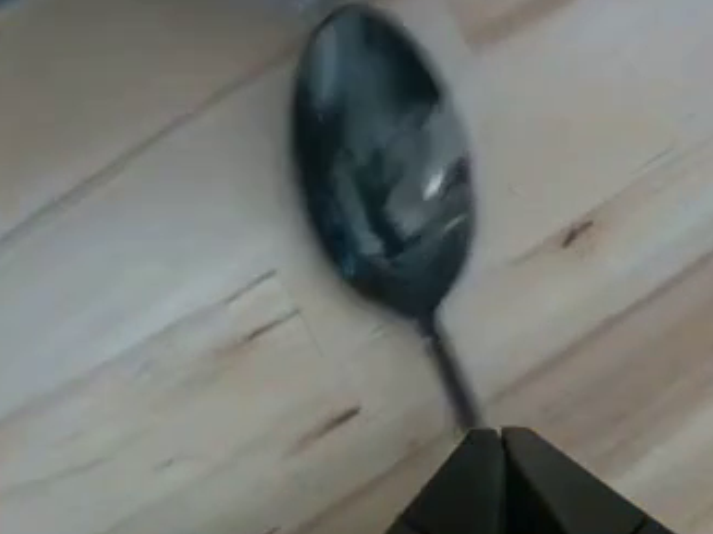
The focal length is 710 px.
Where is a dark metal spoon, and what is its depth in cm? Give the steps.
Position in the image: (378, 127)
Edge pixels: (315, 228), (473, 207)
Size in pixels = sqrt((473 - 315)^2 + (228 - 207)^2) = 159 px
True size ≈ 3.6 cm
Distance from the camera = focal length * true size / size in pixels = 710 * 3.6 / 159 = 16.1 cm
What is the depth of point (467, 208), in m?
0.163
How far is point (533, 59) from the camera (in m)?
0.182
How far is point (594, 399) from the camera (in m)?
0.179
